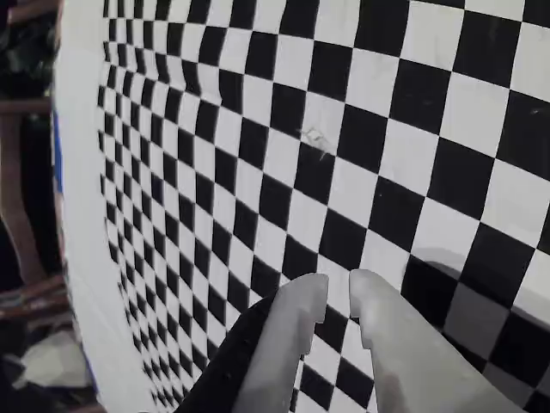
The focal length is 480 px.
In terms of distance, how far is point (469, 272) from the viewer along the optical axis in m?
0.14

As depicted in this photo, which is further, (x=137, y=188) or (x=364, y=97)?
(x=137, y=188)

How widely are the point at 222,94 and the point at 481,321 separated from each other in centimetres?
15.5

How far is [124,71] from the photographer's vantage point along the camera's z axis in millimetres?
317

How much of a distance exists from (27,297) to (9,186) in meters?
0.21

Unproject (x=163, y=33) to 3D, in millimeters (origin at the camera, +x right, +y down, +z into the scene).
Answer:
(-86, -100, 251)

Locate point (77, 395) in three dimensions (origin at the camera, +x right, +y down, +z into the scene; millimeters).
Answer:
(-758, 628, 1238)

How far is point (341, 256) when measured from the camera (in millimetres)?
178

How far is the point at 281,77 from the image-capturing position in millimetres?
185

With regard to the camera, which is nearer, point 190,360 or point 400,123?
point 400,123

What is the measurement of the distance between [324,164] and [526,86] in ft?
0.28

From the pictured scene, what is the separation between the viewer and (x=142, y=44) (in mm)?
281

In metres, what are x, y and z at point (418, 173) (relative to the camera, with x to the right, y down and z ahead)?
(0.034, -0.009, 0.145)

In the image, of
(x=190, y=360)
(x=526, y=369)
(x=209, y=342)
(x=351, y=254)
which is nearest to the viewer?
(x=526, y=369)

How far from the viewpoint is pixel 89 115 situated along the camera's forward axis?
1.296 feet

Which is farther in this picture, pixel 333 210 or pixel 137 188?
pixel 137 188

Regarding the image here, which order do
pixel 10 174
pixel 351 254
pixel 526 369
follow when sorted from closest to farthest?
pixel 526 369
pixel 351 254
pixel 10 174

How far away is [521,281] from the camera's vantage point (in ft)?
0.40

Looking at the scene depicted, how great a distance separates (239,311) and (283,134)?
0.10m

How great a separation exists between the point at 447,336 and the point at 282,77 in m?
0.12

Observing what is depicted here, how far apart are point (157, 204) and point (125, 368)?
286mm

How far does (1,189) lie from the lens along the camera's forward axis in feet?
2.25

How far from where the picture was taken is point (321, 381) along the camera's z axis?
203 millimetres
